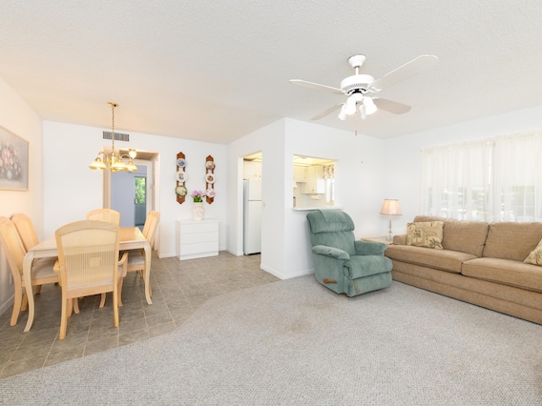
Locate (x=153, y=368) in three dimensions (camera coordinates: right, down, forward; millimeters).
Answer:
(-837, 1183, 1847)

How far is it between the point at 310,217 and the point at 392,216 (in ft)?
6.87

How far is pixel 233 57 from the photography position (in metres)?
2.15

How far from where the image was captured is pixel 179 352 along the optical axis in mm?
2033

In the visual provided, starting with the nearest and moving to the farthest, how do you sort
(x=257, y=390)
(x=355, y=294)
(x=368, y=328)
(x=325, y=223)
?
(x=257, y=390) → (x=368, y=328) → (x=355, y=294) → (x=325, y=223)

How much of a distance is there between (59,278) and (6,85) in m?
2.08

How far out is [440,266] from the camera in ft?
10.2

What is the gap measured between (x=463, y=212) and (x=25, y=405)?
16.6 ft

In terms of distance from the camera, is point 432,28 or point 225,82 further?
point 225,82

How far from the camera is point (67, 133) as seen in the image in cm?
427

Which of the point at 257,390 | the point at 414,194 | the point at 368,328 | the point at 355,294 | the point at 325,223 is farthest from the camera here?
the point at 414,194

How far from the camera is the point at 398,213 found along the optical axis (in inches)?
171

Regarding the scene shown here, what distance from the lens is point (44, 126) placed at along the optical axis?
4.11 meters

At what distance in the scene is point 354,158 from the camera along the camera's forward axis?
4.57 metres

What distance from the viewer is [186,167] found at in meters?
5.24

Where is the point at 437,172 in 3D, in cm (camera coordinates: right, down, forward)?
(277, -50, 412)

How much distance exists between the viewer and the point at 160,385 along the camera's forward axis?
1.68m

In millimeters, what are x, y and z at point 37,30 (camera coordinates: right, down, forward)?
(-1644, -1217, 1859)

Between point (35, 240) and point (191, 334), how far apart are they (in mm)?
2307

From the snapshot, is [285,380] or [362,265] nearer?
[285,380]

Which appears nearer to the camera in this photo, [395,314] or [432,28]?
[432,28]

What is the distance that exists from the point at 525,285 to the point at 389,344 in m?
1.60

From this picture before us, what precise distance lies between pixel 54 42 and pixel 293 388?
3020mm
